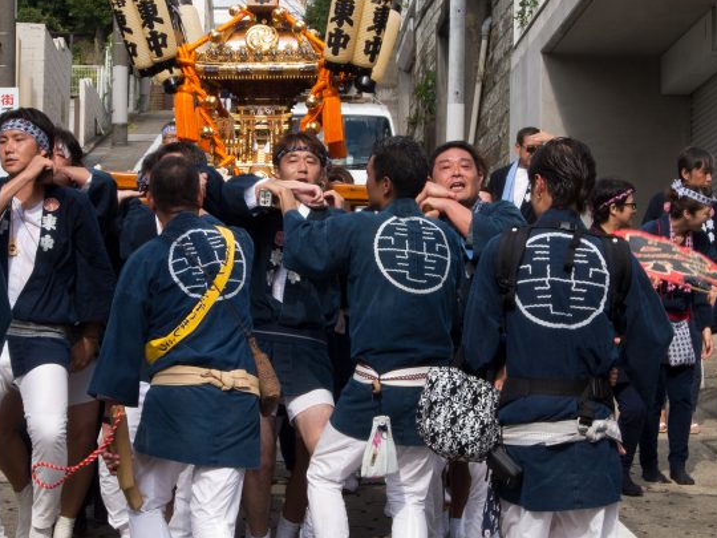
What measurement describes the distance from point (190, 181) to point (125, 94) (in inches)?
1178

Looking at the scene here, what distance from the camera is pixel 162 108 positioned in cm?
4482

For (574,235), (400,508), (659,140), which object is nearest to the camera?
(574,235)

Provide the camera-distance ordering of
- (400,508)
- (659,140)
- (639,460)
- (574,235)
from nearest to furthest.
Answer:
(574,235), (400,508), (639,460), (659,140)

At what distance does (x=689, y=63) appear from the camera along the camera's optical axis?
19.9 m

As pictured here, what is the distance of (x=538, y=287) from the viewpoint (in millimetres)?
5499

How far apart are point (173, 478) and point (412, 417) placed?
101cm

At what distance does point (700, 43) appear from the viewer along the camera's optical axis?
1925 centimetres

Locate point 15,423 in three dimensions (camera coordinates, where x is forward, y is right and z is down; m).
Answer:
(7.55, -1.64, 0.74)

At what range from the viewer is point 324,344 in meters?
7.54

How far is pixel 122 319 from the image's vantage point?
248 inches

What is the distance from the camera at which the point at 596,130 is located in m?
21.8

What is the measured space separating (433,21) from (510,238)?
29.5 m

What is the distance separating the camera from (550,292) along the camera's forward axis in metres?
5.49

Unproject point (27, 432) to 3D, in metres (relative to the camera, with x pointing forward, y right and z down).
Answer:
(7.77, -1.63, 0.80)

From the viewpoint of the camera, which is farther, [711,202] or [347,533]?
[711,202]

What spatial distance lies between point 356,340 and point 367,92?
17.2 ft

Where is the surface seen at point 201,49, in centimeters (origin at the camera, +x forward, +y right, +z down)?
(1161, -116, -162)

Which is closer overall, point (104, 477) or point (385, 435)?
point (385, 435)

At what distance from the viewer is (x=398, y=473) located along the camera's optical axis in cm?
672

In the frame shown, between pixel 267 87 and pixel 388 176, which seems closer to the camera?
pixel 388 176

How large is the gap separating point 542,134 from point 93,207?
3576 mm

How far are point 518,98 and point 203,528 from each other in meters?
17.8
